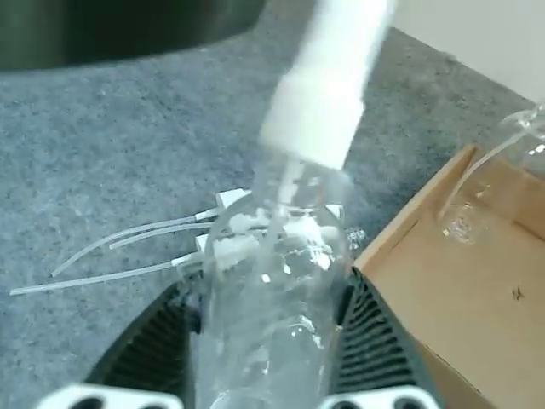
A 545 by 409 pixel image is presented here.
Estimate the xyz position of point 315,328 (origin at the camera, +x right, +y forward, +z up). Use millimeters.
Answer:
(10, 118, -38)

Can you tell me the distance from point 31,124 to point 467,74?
0.41m

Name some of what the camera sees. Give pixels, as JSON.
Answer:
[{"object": "clear bottle", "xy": [277, 248]}]

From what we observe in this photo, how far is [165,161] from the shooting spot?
29.5cm

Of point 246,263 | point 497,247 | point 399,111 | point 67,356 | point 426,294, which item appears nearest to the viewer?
point 246,263

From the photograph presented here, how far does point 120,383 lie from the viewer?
7.5cm

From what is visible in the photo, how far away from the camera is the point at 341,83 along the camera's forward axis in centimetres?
9.9

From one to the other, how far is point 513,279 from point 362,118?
6.94 inches

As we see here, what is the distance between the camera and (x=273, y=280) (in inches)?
4.34

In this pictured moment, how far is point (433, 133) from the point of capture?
1.126 feet

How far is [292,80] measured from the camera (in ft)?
0.33

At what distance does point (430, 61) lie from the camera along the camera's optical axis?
0.41 meters

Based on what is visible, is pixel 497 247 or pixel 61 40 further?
pixel 497 247

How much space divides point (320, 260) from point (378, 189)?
0.20 meters

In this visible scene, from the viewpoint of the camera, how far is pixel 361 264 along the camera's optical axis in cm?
20.9

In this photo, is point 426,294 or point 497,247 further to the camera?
point 497,247

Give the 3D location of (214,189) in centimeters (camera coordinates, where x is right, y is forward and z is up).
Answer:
(-5.1, 28.2, 1.1)

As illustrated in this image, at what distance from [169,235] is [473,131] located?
28.0 centimetres
